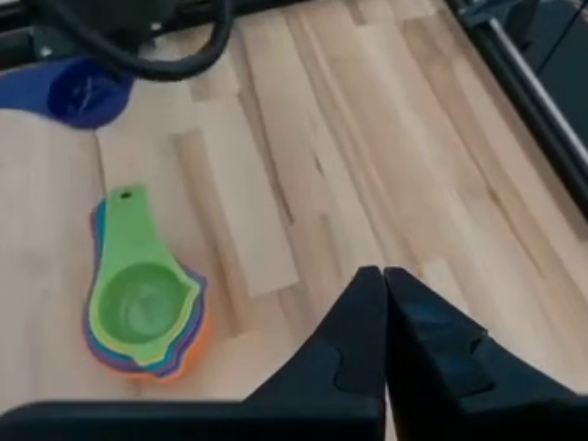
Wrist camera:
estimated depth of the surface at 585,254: 0.436 meters
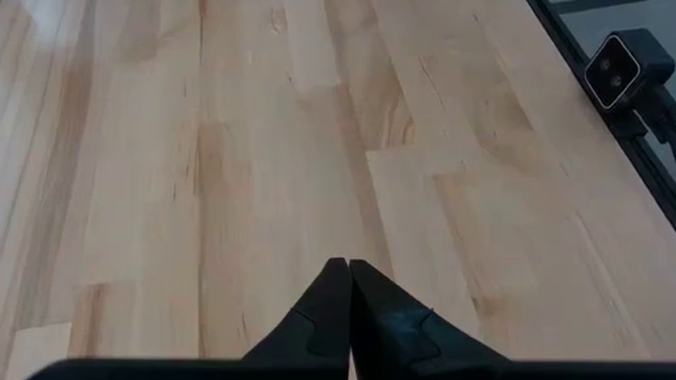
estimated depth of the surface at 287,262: 0.302 meters
